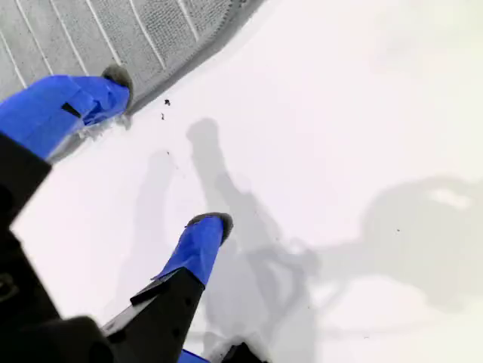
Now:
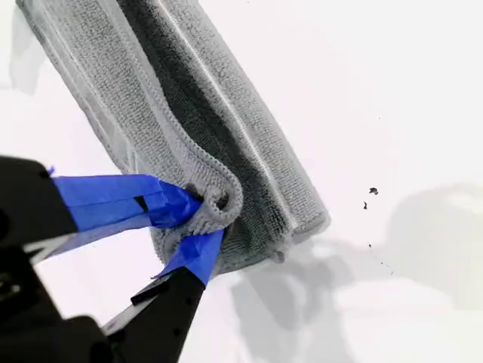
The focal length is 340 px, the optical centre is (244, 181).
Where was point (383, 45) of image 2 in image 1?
out of view
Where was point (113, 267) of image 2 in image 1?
out of view
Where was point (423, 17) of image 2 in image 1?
out of view
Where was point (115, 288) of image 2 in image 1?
out of view
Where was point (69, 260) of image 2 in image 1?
out of view
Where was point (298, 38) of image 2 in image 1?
out of view
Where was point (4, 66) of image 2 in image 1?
out of view
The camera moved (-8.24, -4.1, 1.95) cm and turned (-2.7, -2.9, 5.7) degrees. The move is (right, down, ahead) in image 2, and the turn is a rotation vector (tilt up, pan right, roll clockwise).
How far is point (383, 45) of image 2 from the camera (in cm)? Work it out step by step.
Same point in image 1: out of view, so can't triangulate
Depth: about 14.7 cm
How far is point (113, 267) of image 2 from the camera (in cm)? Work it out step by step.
Same point in image 1: out of view, so can't triangulate
Depth: about 24.3 cm
